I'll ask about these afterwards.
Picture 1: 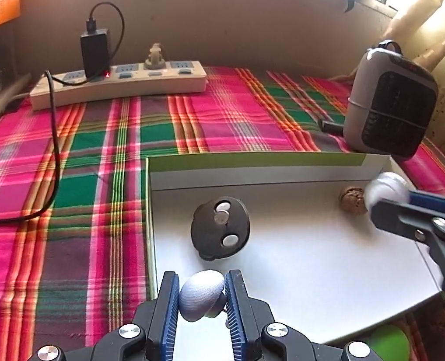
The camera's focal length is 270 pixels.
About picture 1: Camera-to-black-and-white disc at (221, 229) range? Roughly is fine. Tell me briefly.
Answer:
It's roughly 17 cm from the lens.
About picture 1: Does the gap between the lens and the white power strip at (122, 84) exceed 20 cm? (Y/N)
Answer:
Y
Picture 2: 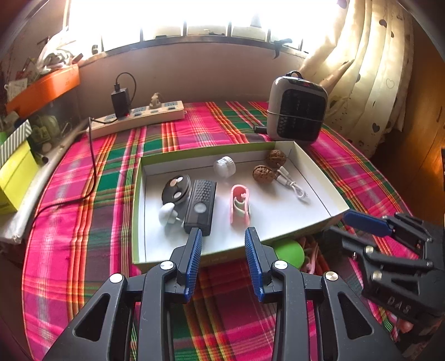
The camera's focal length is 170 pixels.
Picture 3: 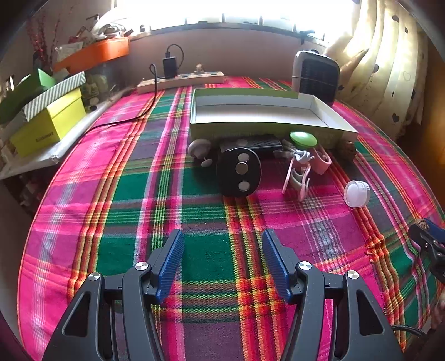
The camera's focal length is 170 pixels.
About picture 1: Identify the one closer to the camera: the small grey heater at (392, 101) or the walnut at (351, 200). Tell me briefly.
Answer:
The walnut, I think.
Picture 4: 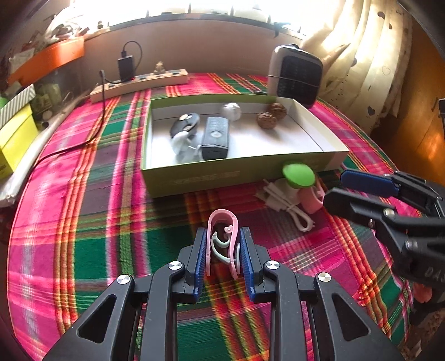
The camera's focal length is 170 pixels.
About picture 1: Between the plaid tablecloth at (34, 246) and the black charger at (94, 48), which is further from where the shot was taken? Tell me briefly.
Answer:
the black charger
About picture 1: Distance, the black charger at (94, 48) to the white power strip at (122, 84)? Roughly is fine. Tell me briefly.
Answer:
They're about 7 cm apart.
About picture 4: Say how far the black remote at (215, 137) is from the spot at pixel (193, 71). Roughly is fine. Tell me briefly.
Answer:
Somewhere around 46 cm.
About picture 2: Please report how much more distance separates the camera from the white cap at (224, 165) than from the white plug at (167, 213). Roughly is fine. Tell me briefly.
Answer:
5 cm.
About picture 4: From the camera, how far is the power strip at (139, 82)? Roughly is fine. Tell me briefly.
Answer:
Somewhere near 31 cm.
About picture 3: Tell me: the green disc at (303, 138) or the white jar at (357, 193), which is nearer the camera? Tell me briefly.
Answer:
The white jar.
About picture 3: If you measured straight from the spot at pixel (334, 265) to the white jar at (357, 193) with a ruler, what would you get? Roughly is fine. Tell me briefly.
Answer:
About 7 cm apart.
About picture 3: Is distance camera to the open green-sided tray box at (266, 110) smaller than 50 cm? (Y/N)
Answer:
Y
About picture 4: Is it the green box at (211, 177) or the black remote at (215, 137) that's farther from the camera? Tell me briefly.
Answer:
The black remote.
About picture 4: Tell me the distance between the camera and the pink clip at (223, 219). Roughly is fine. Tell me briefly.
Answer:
I'd estimate 12 cm.
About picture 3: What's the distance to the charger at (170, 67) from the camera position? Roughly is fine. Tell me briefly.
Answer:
It's 38 cm away.
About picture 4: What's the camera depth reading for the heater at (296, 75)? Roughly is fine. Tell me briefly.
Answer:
About 26 cm.
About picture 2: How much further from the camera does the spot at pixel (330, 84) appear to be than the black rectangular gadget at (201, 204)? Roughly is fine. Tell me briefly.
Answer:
About 22 cm further away.
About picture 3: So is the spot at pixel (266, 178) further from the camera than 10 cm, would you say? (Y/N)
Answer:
Y
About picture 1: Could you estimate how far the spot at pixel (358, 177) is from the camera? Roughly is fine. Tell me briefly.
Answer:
Maybe 25 cm.
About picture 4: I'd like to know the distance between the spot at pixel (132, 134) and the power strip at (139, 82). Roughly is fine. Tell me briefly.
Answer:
My estimate is 21 cm.
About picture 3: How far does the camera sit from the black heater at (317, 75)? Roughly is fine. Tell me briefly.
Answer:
27 cm.
